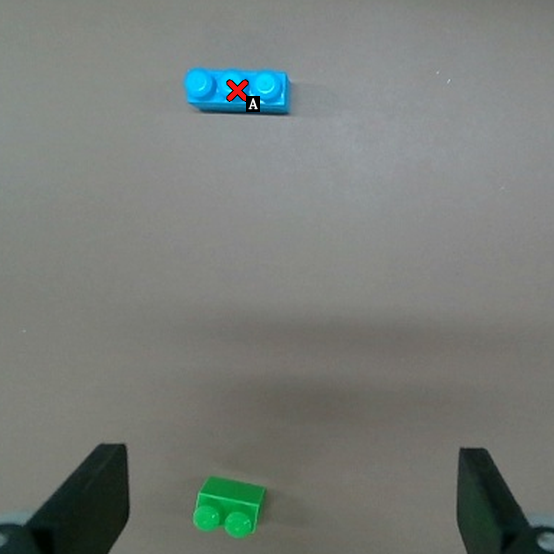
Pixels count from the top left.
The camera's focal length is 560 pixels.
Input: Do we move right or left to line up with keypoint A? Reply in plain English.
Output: I'd say left.
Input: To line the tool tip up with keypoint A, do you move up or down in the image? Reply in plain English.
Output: Needs to go up.
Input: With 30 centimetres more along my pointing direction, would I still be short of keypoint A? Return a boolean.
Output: True
